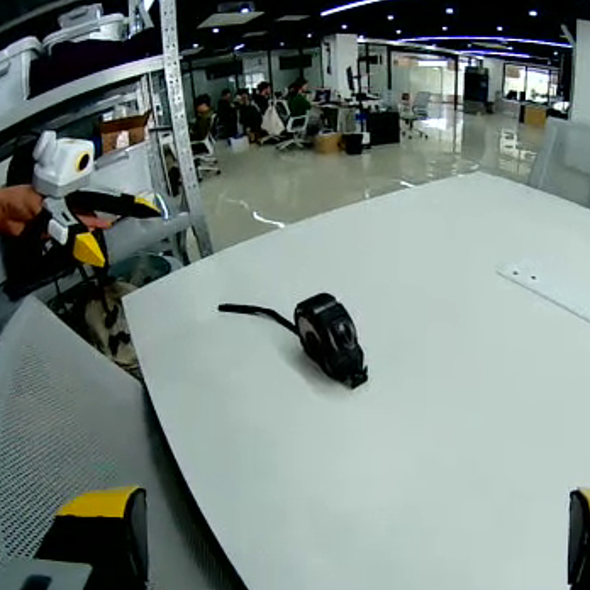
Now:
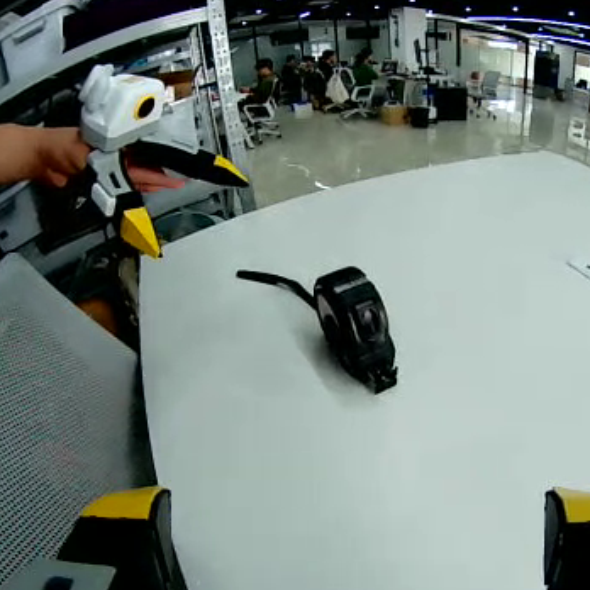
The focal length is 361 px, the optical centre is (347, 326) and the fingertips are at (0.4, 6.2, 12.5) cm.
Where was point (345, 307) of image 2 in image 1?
[323, 324]
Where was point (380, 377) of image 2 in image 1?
[354, 375]
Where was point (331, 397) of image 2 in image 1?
[317, 397]
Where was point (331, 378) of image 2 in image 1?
[315, 382]
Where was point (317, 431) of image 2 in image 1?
[312, 422]
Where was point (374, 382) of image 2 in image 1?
[350, 380]
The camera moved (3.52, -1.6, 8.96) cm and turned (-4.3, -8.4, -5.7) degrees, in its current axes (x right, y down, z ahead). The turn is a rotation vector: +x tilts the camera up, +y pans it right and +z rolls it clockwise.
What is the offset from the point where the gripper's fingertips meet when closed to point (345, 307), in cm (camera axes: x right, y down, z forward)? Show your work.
Match in image 1: (323, 324)
Lens distortion: small
With the camera's turn undone = (323, 324) rotated by (4.3, 8.4, 5.7) degrees = (378, 297)
Parallax in x = 378 - 345 = 33 px
Pixels from centre = 378 - 347 = 31 px
Depth = (focal length * move right - pixels from centre * move ahead) / parallax = (361 * 3.52 - 31 * 8.96) / 33 = (1270.72 - 277.76) / 33 = 992.96 / 33 = 30.1 cm
Right of the camera = (x - centre x) * depth / focal length = (345 - 347) * 30.1 / 361 = -0.2 cm
Down from the camera = (y - centre y) * depth / focal length = (307 - 326) * 30.1 / 361 = -1.6 cm
From the fingertips = (right, down, depth) - fingertips = (-0.2, -1.6, 30.1) - (0.4, 6.2, 12.5) = (-0.6, -7.8, 17.6) cm
Between the fingers? no
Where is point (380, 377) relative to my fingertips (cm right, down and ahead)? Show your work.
Match in image 1: (354, 375)
Lens distortion: small
With the camera's turn undone = (354, 375) rotated by (4.3, 8.4, 5.7) degrees = (404, 351)
Parallax in y = 351 - 377 = -26 px
Pixels from centre = 351 - 326 = 25 px
Depth = (focal length * move down - pixels from centre * move ahead) / parallax = (361 * (-1.6) - 25 * 8.96) / (-26) = (-577.6 - 224) / (-26) = -801.6 / (-26) = 30.8 cm
Right of the camera = (x - centre x) * depth / focal length = (380 - 347) * 30.8 / 361 = 2.8 cm
Down from the camera = (y - centre y) * depth / focal length = (377 - 326) * 30.8 / 361 = 4.4 cm
From the fingertips = (right, down, depth) - fingertips = (2.8, 4.4, 30.8) - (0.4, 6.2, 12.5) = (2.4, -1.8, 18.3) cm
Between the fingers? no
